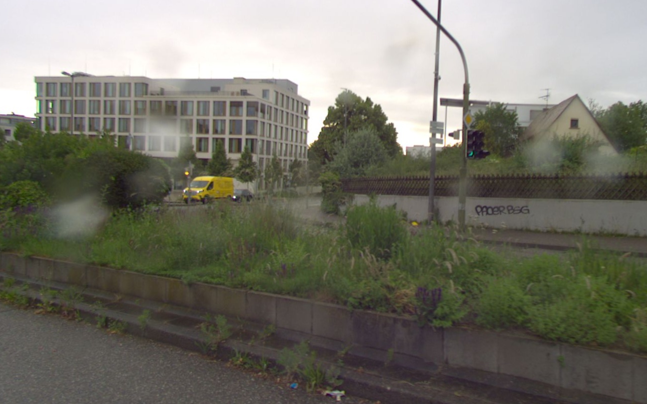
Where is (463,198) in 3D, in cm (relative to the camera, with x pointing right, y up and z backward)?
(479, 12, -1679)

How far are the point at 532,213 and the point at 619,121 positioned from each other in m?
59.9

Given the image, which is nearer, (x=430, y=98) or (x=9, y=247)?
(x=9, y=247)

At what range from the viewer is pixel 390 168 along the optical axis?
2365 cm

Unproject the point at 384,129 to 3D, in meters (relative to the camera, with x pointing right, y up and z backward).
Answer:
(6.60, 7.56, -52.78)

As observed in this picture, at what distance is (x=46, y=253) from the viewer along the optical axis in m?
7.23

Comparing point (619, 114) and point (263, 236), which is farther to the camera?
point (619, 114)

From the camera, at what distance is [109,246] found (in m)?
7.29

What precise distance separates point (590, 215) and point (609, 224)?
56 cm

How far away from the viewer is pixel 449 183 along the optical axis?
57.7 feet

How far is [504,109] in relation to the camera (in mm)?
67193

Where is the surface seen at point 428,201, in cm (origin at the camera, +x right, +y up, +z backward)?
(384, 2, -1801)

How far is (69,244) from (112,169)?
2.61 metres

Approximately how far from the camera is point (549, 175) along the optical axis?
14.5 meters

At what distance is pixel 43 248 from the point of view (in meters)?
7.42

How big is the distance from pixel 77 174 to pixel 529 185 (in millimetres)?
12221

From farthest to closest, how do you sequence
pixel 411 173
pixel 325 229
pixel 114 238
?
pixel 411 173
pixel 114 238
pixel 325 229

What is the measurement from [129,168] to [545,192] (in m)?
11.5

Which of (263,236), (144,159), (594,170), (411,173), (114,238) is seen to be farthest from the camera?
(411,173)

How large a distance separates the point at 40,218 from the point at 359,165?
64.7 feet

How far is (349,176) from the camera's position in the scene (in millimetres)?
26332

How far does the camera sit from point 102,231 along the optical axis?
8.50 meters

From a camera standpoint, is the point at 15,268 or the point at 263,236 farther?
the point at 15,268
